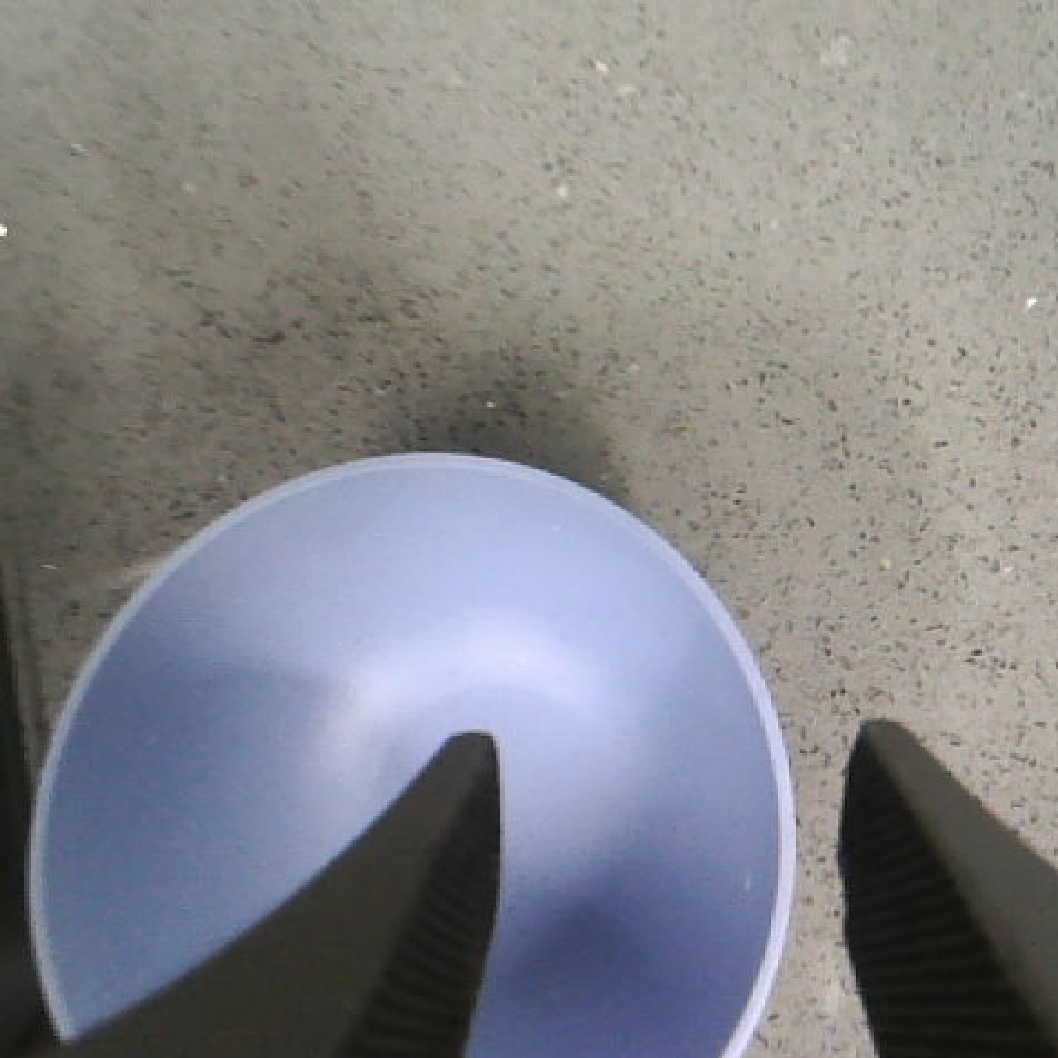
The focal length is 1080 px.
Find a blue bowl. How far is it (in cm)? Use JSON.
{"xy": [392, 605], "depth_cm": 26.8}
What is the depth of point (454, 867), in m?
0.091
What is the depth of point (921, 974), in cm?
8.9
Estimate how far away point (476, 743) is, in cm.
10.6
